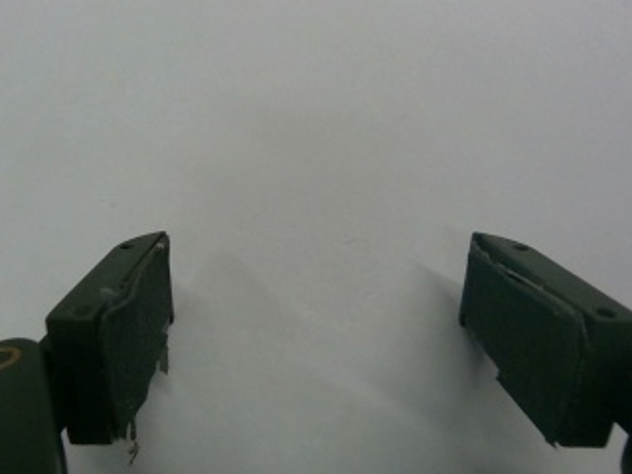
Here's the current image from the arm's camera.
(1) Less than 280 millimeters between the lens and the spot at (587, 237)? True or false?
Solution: true
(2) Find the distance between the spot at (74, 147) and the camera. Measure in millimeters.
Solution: roughly 130 millimeters
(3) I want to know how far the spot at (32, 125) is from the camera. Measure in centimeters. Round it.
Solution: roughly 13 centimeters
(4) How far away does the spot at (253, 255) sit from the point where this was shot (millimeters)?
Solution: roughly 116 millimeters
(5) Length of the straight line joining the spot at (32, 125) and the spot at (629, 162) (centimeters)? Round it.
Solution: roughly 20 centimeters
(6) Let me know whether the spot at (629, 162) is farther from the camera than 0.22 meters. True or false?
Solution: false
